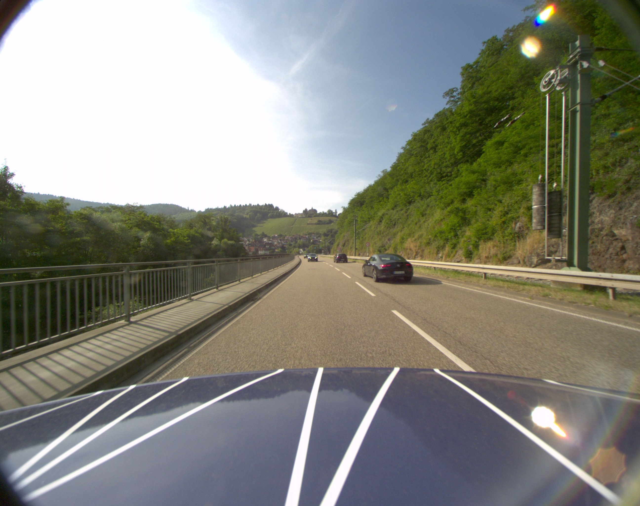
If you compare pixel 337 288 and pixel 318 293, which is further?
pixel 337 288

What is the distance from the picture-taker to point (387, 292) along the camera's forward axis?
908cm

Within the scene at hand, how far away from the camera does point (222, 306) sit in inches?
264

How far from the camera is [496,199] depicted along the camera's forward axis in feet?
66.4

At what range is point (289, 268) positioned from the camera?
23.1 m

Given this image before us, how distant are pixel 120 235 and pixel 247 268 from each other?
1046 inches

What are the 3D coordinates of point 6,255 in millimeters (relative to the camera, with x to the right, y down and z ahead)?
(-26816, -26, 19128)

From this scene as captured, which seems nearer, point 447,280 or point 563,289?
point 563,289

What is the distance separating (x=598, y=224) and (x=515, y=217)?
19.0 feet

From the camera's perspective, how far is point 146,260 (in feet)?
116

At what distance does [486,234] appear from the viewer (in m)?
20.8

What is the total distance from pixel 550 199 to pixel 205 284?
1213 centimetres

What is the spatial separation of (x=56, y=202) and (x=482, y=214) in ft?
146

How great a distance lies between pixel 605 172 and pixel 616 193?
180 cm

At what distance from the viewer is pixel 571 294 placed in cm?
656

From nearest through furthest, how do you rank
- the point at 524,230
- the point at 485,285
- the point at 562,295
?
the point at 562,295 < the point at 485,285 < the point at 524,230

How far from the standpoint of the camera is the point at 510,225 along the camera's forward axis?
18127 mm

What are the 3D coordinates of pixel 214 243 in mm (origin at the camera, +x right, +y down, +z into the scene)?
(-28851, -3217, 60906)

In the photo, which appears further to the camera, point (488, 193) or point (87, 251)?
point (87, 251)

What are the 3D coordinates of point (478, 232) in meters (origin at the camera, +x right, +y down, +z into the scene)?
(14.88, -2.19, 21.31)

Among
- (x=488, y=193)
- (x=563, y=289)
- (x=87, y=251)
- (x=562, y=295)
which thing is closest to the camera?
(x=562, y=295)

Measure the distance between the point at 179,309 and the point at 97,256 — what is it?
31.9 m

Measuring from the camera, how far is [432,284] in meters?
10.7
